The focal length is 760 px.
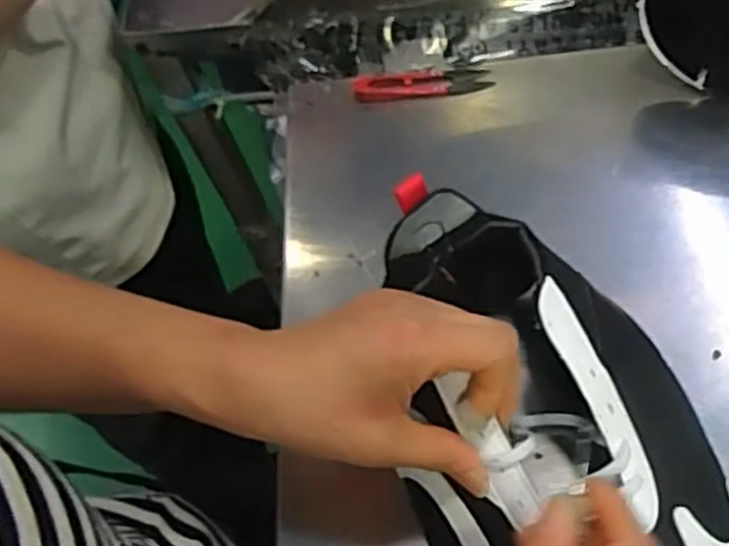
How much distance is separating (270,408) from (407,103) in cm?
32.5

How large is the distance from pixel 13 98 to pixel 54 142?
38mm

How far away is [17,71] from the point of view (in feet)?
2.032

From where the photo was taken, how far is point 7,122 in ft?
2.020

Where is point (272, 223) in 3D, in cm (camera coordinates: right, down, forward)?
(-8.4, -4.9, 84.6)

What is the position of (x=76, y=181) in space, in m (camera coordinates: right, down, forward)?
(-0.204, -0.066, 0.648)

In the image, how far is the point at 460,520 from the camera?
357 millimetres

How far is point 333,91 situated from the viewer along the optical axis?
0.599 m

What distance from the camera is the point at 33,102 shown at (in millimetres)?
622

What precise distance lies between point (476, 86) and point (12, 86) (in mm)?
326

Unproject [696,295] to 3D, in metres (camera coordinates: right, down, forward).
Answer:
(0.208, 0.014, 0.439)

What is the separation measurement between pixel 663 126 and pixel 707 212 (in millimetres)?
103

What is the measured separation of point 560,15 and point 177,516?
453 mm

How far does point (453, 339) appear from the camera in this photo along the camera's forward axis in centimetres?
31.4

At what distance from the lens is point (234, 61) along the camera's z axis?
2.234 feet

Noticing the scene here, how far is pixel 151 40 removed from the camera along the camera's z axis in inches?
26.58

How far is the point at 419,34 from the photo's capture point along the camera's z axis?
2.016ft
